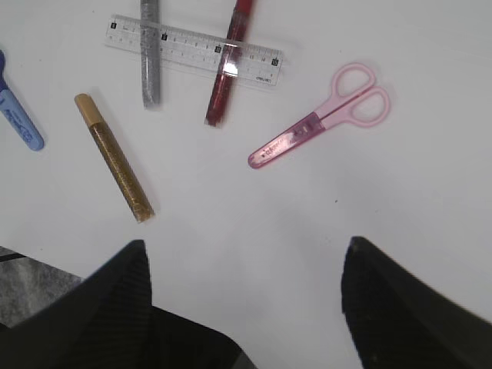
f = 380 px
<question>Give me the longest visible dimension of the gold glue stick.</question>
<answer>~13 cm.</answer>
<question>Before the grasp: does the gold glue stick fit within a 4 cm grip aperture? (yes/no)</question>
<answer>Yes.</answer>
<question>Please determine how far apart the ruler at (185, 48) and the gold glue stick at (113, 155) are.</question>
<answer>~11 cm.</answer>
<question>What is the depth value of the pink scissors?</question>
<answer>~31 cm.</answer>
